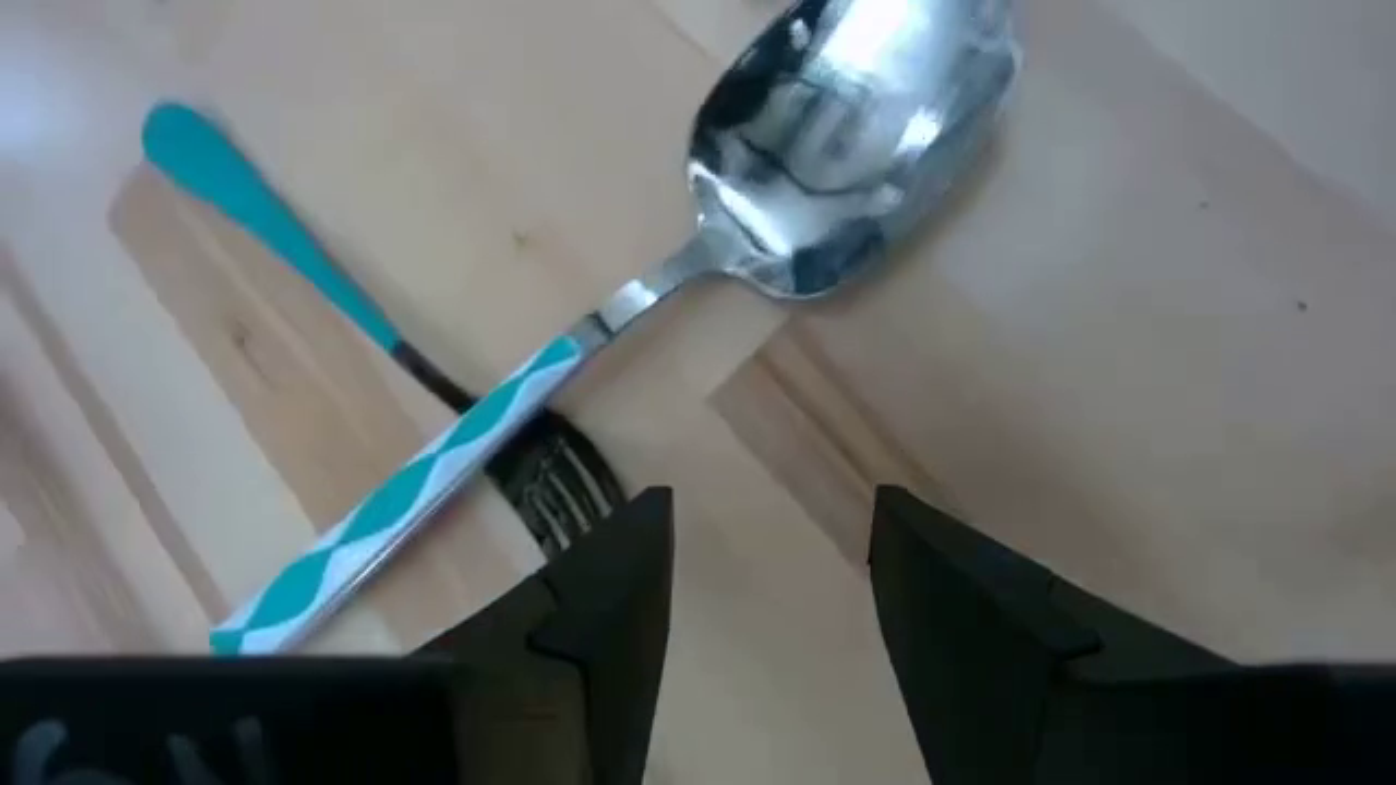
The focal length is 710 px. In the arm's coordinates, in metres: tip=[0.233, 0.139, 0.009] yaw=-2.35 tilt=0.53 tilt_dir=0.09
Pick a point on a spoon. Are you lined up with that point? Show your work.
Spoon: at (851, 110)
Spot straight below the gripper: (802, 499)
Offset right in the picture ≈ 0.009 m
Offset up in the picture ≈ 0.062 m
Picture right, in the arm's axes = (cos(yaw), sin(yaw)) = (cos(-2.35), sin(-2.35)) = (-0.703, -0.711)
Picture up, in the arm's axes = (-sin(yaw), cos(yaw)) = (0.711, -0.703)
Move = offset right × picture right + offset up × picture up = 0.009 × (-0.703, -0.711) + 0.062 × (0.711, -0.703) = (0.038, -0.050) m
New position = tip + move = (0.233, 0.139) + (0.038, -0.050) = (0.271, 0.089) m
Length of the move = √(0.038² + (-0.050)²) = 0.063 m
Lined up (within 0.02 m)? 0.063 ≥ 0.02, so no
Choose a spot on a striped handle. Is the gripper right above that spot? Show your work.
Striped handle: at (313, 587)
Spot straight below the gripper: (802, 499)
Offset right in the picture ≈ -0.101 m
Offset up in the picture ≈ -0.024 m
Picture right, in the arm's axes = (cos(yaw), sin(yaw)) = (cos(-2.35), sin(-2.35)) = (-0.703, -0.711)
Picture up, in the arm's axes = (-sin(yaw), cos(yaw)) = (0.711, -0.703)
Move = offset right × picture right + offset up × picture up = -0.101 × (-0.703, -0.711) + (-0.024) × (0.711, -0.703) = (0.054, 0.089) m
New position = tip + move = (0.233, 0.139) + (0.054, 0.089) = (0.287, 0.228) m
Length of the move = √(0.054² + 0.089²) = 0.104 m
Lined up (within 0.02 m)? 0.104 ≥ 0.02, so no
